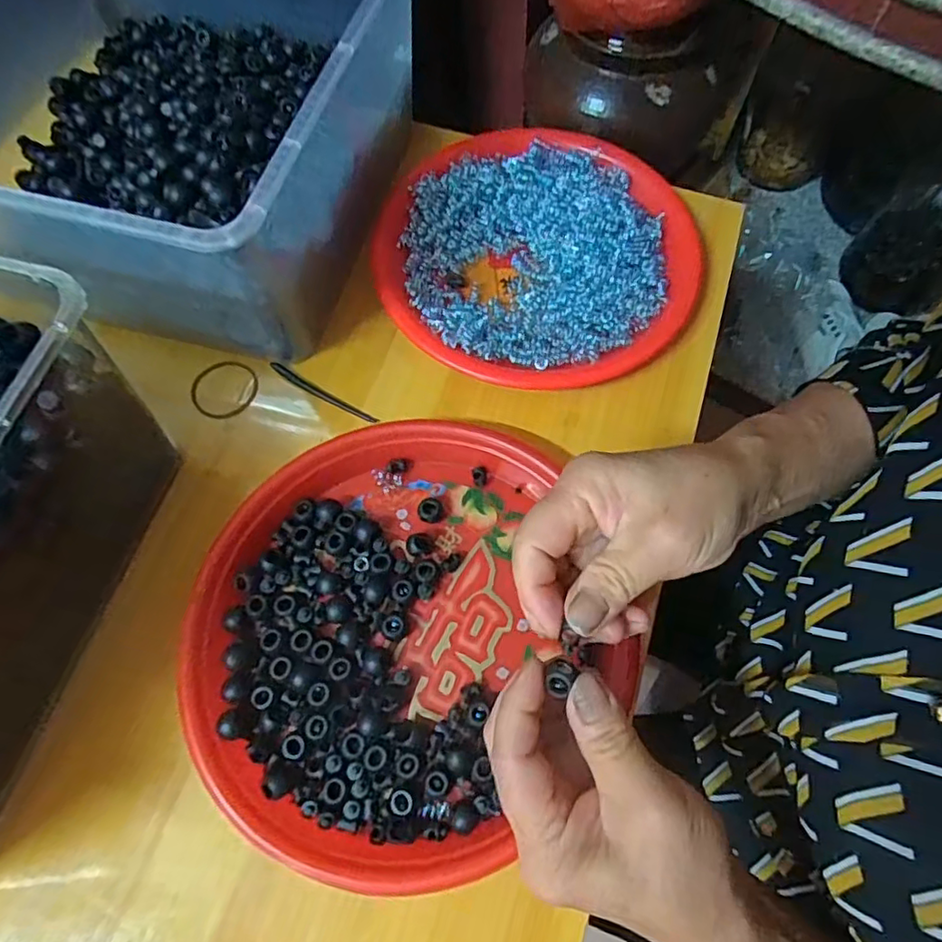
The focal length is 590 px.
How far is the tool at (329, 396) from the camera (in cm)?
39.6
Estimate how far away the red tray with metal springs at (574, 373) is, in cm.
42.9
